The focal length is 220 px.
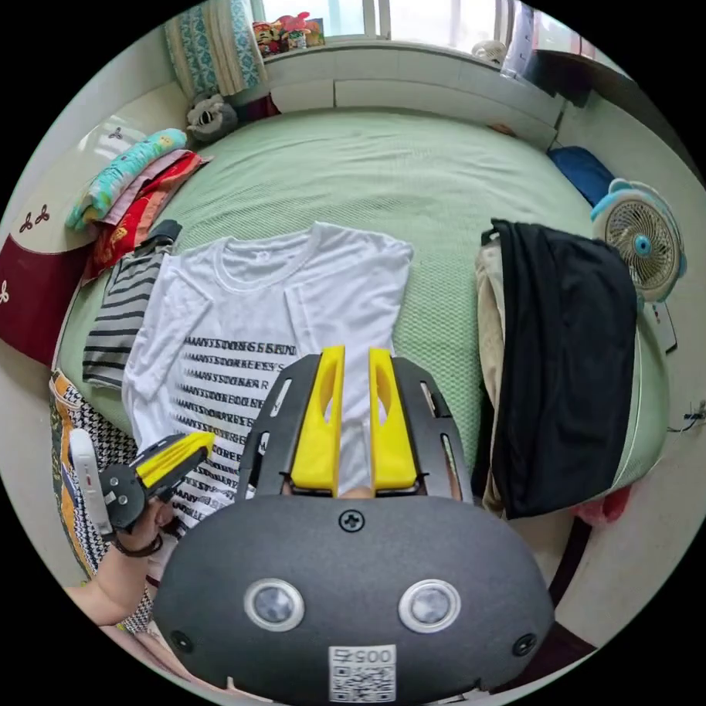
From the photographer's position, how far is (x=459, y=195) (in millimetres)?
371

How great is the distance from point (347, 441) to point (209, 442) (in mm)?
202

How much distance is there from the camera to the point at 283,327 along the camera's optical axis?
0.305 metres

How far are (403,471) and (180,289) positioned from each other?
0.485 m

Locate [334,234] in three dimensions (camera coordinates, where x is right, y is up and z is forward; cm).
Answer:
(-3.3, 20.8, 34.8)

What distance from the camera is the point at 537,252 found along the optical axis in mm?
172

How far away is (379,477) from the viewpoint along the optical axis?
6.0cm

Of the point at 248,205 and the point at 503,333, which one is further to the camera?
the point at 248,205

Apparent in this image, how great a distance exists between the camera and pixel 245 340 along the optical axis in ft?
0.998

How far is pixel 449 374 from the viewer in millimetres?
261

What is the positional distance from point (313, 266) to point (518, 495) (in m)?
0.392

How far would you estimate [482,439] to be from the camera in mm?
207

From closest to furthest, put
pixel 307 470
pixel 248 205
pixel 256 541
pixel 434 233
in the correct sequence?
pixel 256 541 < pixel 307 470 < pixel 434 233 < pixel 248 205

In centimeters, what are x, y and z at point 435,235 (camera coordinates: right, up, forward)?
(14.4, 20.9, 33.4)

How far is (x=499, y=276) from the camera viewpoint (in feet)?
0.674

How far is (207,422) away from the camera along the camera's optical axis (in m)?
0.273

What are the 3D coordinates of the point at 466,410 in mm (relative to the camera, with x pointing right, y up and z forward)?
(142, -72, 243)

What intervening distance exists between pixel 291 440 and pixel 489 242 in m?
0.331

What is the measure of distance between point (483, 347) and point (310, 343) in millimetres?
223

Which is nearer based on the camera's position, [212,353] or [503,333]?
[503,333]

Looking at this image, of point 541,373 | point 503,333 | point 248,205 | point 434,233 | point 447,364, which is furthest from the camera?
point 248,205

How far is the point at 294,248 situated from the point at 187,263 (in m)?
0.252

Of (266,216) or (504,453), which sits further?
(266,216)
